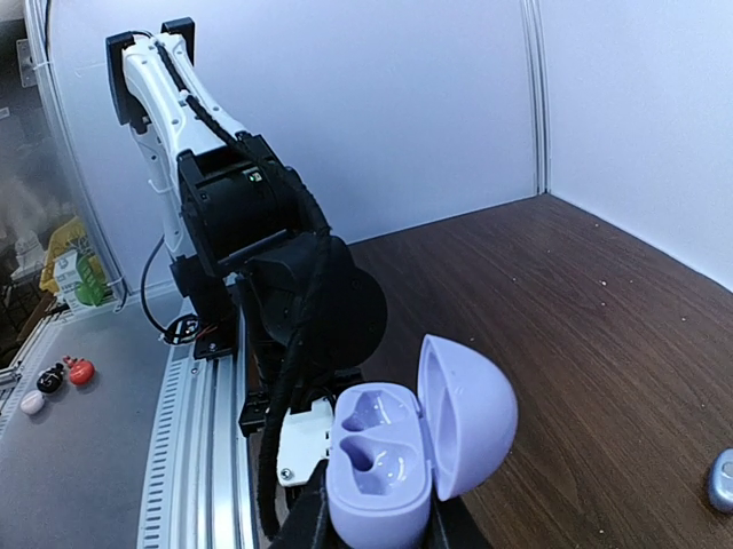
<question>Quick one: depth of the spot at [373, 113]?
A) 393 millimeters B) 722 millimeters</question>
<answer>B</answer>
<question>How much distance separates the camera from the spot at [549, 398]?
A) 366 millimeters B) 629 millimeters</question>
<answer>A</answer>
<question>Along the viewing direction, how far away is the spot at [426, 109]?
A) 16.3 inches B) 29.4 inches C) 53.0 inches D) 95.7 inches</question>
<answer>B</answer>
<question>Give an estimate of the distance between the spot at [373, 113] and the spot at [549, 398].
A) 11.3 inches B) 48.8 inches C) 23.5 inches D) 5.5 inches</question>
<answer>C</answer>
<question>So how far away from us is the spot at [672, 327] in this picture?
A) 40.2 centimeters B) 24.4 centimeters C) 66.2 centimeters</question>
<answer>A</answer>
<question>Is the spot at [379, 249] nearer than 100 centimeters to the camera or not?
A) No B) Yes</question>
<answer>B</answer>
